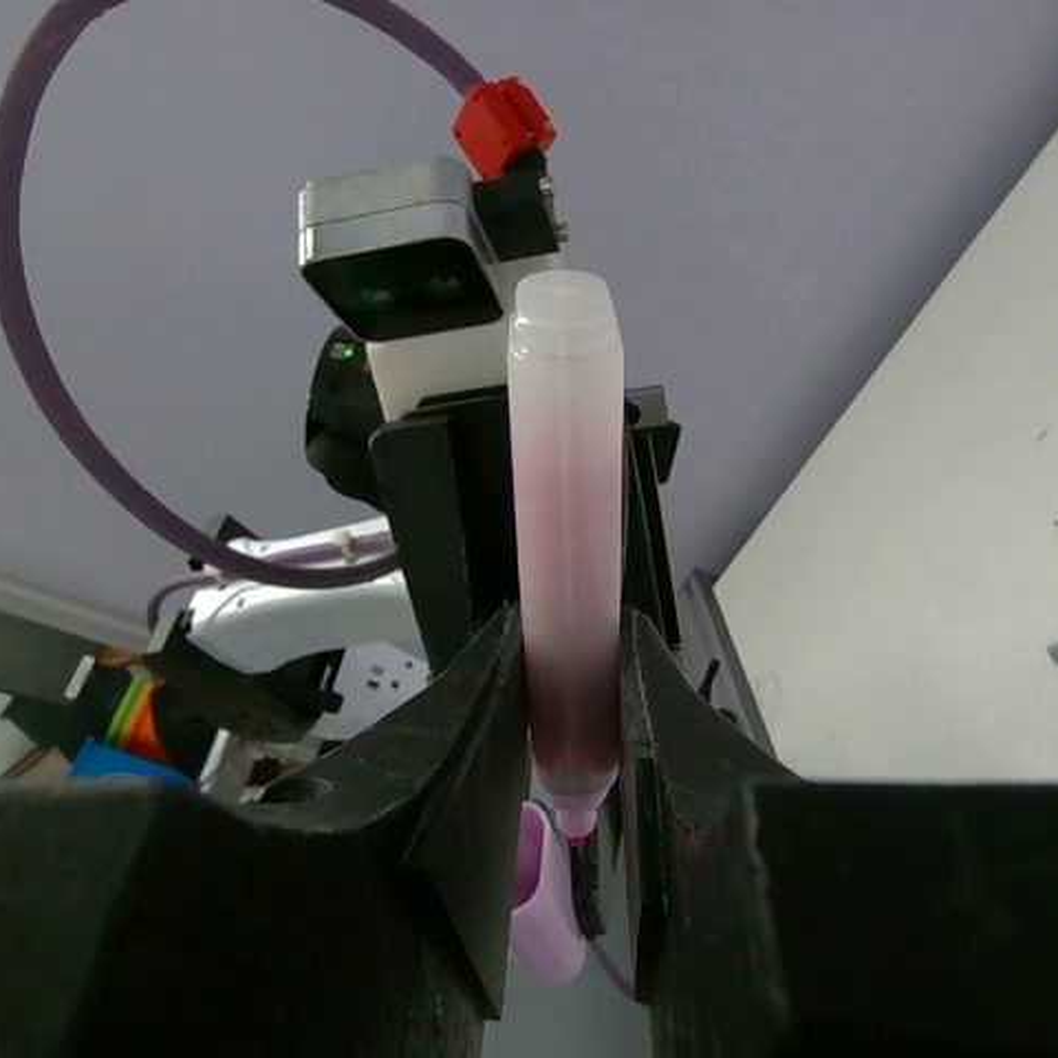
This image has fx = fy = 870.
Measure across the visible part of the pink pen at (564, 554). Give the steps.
Real size ≈ 1.4 cm
Edges: (519, 554), (620, 554)
Size in the image = 620 − 519 = 101 px
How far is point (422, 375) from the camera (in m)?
0.235
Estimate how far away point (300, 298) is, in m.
0.726
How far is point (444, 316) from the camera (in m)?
0.223
